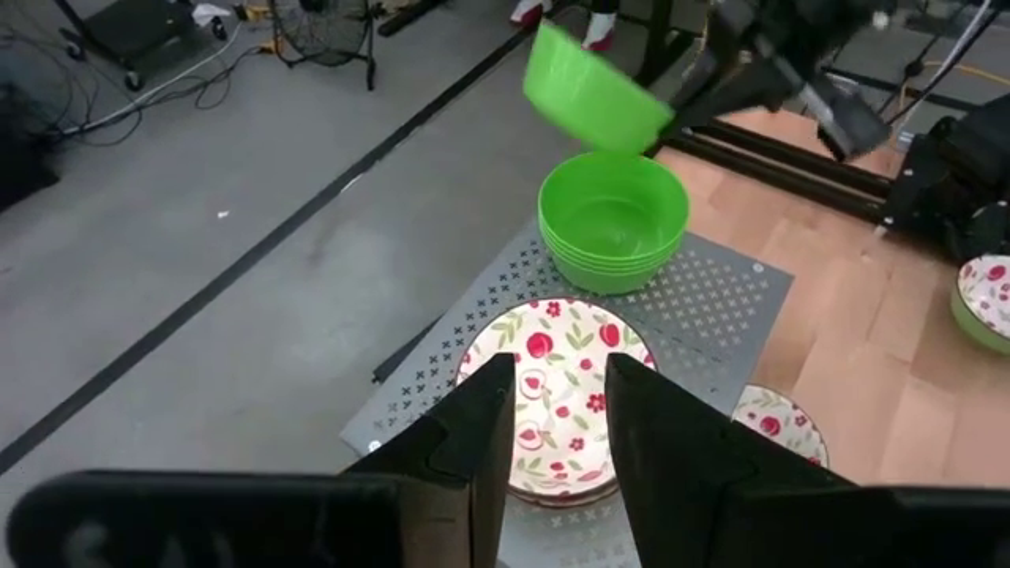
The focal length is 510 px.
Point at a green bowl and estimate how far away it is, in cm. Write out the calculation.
Position in the image: (587, 97)
Edges: (530, 57), (651, 143)
Size in pixels = √((651 − 530)² + (143 − 57)²) = 148 px
Actual size ≈ 10.1 cm
Depth = focal length × actual size ÷ size in pixels = 510 × 10.1 ÷ 148 = 34.8 cm
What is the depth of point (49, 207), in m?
1.975
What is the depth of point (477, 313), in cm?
42.9
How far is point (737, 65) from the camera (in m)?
0.324
